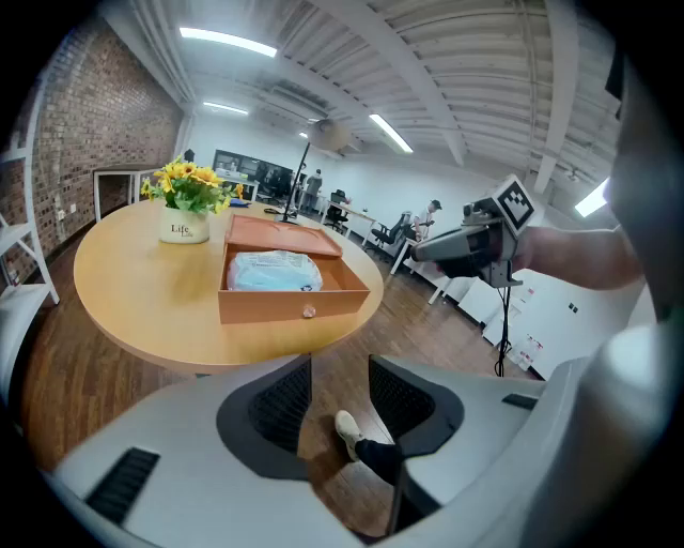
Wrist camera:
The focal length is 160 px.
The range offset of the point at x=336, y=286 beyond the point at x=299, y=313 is 12.6cm.
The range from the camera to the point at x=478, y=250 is 18.5cm.
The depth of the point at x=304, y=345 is 22.8cm.
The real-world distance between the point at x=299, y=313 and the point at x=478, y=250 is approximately 28.6cm.
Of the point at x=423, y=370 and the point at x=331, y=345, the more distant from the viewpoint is the point at x=331, y=345.
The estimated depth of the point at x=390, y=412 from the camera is 7.8cm.
